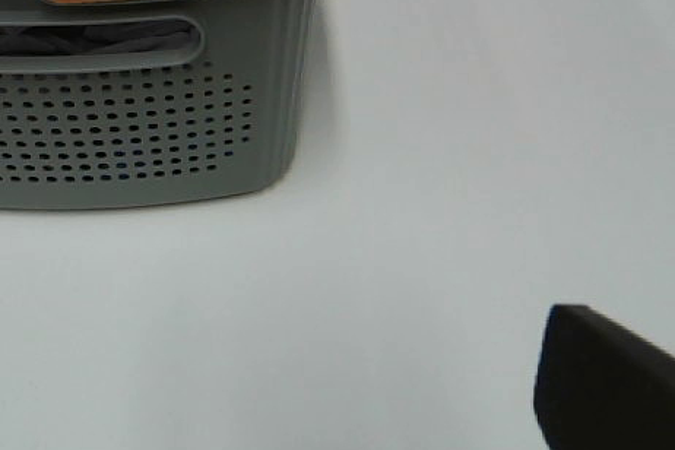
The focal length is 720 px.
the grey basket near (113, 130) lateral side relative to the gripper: left
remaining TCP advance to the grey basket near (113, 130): 27 centimeters
